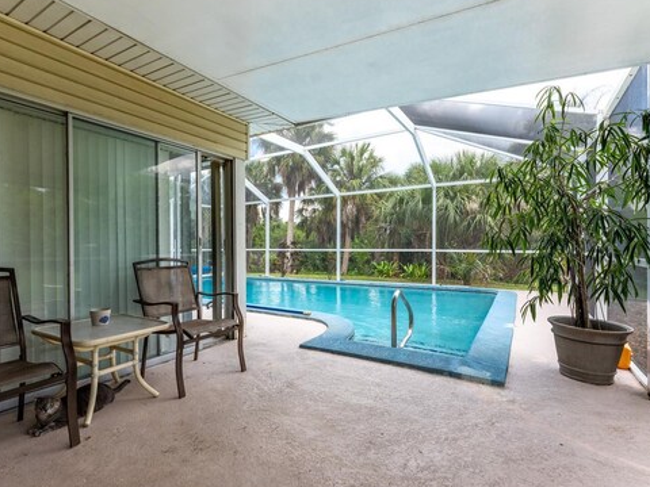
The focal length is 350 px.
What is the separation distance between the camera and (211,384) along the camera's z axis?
9.48ft

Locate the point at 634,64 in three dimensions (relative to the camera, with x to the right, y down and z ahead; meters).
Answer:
(2.46, -1.44, 3.13)

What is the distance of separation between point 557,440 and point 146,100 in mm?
4051

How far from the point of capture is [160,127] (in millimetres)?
3298

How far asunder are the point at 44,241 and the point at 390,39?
9.81ft

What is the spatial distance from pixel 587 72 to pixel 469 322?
14.0ft

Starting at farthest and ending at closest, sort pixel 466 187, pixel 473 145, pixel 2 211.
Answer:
pixel 466 187 → pixel 473 145 → pixel 2 211

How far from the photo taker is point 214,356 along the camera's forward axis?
3655mm

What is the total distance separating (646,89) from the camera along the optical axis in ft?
10.5

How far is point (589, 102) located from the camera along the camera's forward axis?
4888 mm

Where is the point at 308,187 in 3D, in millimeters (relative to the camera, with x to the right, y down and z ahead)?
(-755, -2215, 13961)

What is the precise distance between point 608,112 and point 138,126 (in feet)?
16.7

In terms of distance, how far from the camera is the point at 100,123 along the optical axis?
2.89 m

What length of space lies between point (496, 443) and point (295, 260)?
34.3 ft

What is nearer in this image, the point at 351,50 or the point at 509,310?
the point at 351,50

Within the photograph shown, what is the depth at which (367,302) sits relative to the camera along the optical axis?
7.96 m

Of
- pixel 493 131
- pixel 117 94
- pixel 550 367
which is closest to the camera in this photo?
pixel 117 94

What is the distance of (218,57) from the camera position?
2.75 metres

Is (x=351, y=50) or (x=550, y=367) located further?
(x=550, y=367)

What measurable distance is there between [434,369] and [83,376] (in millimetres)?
3038

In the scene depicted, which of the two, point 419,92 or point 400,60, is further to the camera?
point 419,92

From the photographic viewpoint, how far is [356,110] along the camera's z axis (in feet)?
13.4

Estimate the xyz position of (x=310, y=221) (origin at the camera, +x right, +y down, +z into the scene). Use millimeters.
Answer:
(-615, -834, 13243)
